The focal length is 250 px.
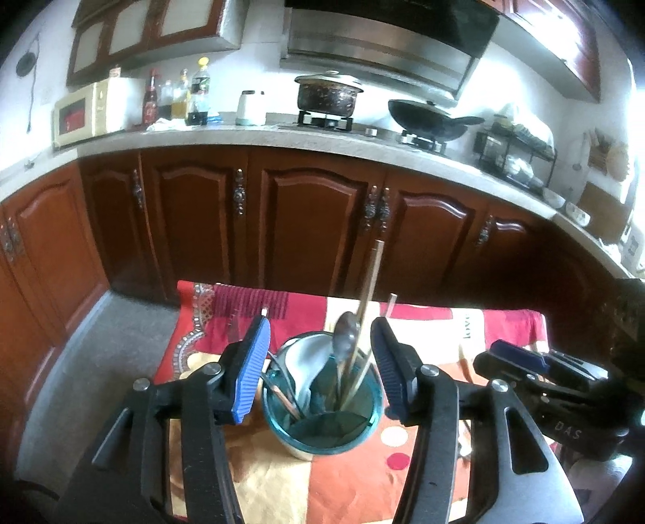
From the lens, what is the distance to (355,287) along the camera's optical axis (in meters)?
0.91

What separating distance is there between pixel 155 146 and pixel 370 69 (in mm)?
962

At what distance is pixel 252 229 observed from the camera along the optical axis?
2.554 feet

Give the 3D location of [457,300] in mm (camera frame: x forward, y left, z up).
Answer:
(931, -589, -156)

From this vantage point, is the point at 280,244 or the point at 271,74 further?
the point at 271,74

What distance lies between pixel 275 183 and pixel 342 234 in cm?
26.4

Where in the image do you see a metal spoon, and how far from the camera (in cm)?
[345,339], 23.2 cm

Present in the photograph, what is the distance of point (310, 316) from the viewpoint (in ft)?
1.35

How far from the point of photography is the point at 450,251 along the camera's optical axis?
0.81 meters

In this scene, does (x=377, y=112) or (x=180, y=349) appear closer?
(x=180, y=349)

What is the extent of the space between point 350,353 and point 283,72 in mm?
1227

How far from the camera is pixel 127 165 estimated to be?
2.051 feet

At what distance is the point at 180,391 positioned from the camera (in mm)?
70

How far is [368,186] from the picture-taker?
69.3cm

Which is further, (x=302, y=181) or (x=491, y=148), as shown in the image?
(x=491, y=148)

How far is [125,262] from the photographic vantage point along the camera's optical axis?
0.86 metres

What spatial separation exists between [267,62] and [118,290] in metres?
1.37

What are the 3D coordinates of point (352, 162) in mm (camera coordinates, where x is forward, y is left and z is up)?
(651, -95, 283)
